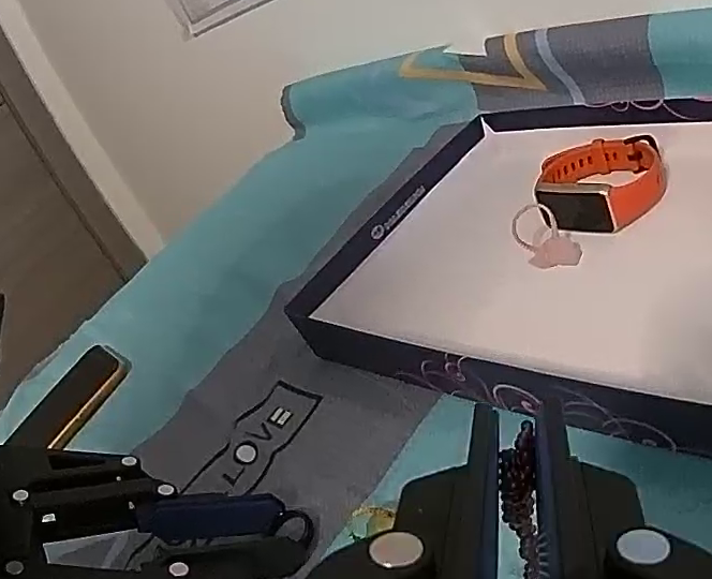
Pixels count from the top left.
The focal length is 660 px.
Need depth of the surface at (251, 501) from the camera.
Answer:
About 10.1 in.
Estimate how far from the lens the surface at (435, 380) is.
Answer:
About 10.5 in.
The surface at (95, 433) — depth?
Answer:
About 16.2 in.
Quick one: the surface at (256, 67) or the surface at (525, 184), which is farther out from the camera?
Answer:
The surface at (256, 67).
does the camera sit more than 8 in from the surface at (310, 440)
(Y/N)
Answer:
Y.
